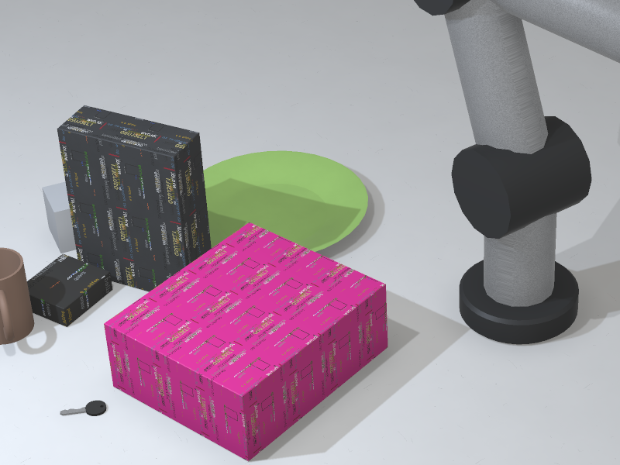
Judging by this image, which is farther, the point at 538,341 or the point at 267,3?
the point at 267,3

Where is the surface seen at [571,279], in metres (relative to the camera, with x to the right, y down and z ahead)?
(0.305, 0.055, 2.047)

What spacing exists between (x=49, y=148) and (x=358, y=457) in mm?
764

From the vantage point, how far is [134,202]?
2053 mm

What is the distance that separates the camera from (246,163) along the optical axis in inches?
91.27

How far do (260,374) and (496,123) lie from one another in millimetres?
373

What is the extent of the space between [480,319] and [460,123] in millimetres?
468

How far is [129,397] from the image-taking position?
1.968 m

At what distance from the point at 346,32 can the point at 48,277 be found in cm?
72.8

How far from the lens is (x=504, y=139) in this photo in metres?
1.903

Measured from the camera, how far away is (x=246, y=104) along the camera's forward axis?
2476 mm

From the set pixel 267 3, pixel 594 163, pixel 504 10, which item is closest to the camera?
pixel 504 10

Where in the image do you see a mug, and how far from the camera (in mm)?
[14,298], 2030 mm

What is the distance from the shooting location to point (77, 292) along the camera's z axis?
6.845 feet

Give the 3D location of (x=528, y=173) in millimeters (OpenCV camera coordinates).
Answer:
(236, -63, 1898)

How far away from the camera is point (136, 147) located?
78.85 inches

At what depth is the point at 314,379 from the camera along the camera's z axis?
1.916 meters

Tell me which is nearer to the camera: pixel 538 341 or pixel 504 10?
pixel 504 10
